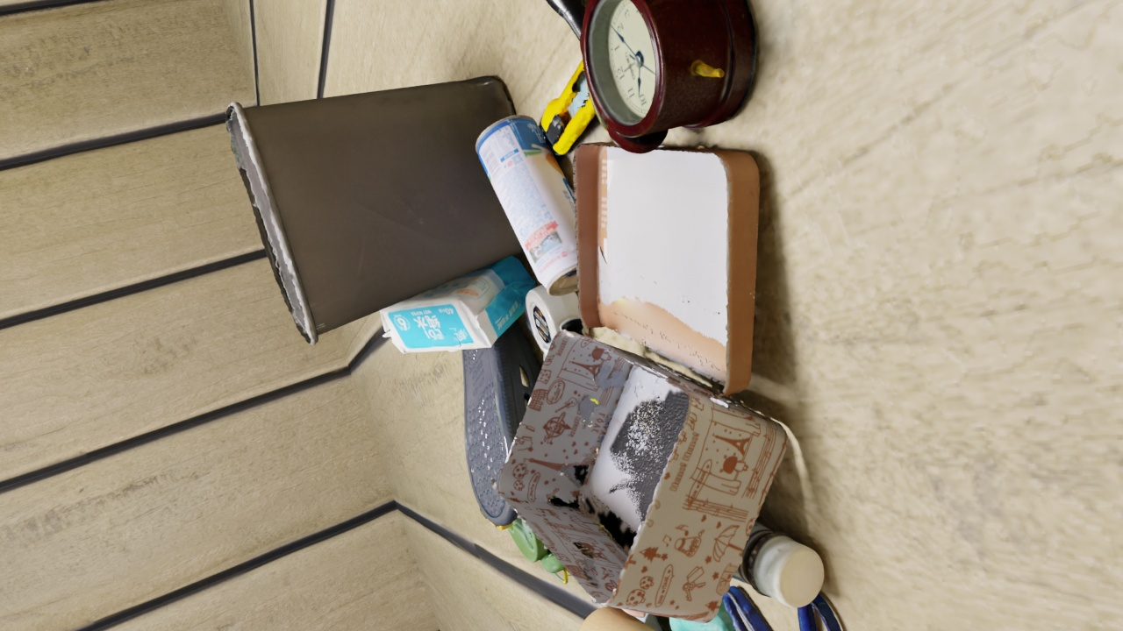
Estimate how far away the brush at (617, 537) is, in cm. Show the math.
Edge pixels: (549, 498), (647, 615)
Actual size across the view ≈ 13.9 cm
Size in the image = sqrt((647 - 549)^2 + (615 - 498)^2) = 153 px
Focal length ≈ 810 px
Distance = focal length * actual size / size in the image = 810 * 13.9 / 153 = 73.6 cm
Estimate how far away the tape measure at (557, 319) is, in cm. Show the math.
Edge pixels: (542, 286), (542, 353)
Actual size across the view ≈ 5.7 cm
Size in the image = 353 - 286 = 67 px
Distance = focal length * actual size / size in the image = 810 * 5.7 / 67 = 68.9 cm
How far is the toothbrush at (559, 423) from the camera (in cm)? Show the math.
Edge pixels: (557, 374), (557, 437)
Actual size across the view ≈ 6.2 cm
Size in the image = 437 - 374 = 63 px
Distance = focal length * actual size / size in the image = 810 * 6.2 / 63 = 79.7 cm
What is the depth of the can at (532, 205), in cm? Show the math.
Edge pixels: (497, 121), (577, 290)
Actual size across the view ≈ 14.2 cm
Size in the image = sqrt((577 - 497)^2 + (290 - 121)^2) = 187 px
Distance = focal length * actual size / size in the image = 810 * 14.2 / 187 = 61.5 cm
